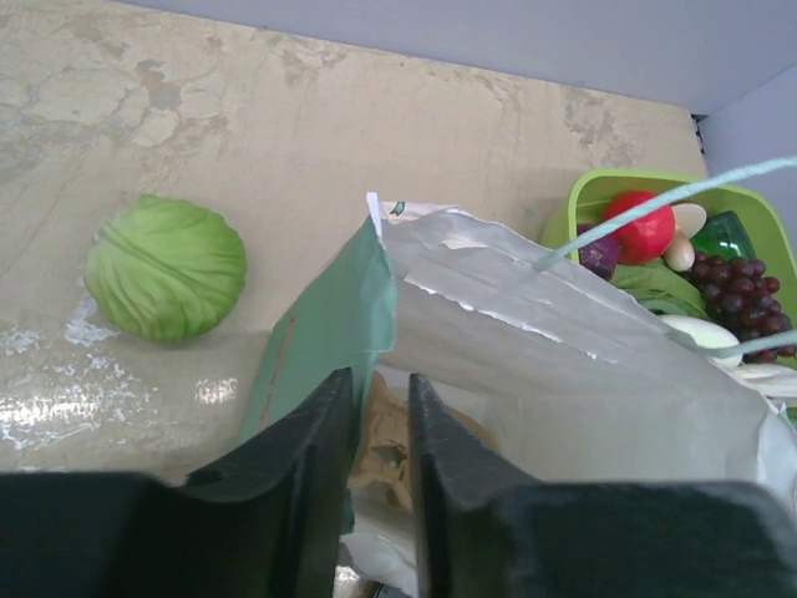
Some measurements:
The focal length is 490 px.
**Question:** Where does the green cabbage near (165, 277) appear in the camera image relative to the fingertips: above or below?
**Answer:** above

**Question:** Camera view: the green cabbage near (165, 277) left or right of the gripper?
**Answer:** left

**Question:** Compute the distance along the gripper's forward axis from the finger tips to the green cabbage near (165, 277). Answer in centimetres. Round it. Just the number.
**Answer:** 13

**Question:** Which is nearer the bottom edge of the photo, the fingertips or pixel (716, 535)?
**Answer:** pixel (716, 535)

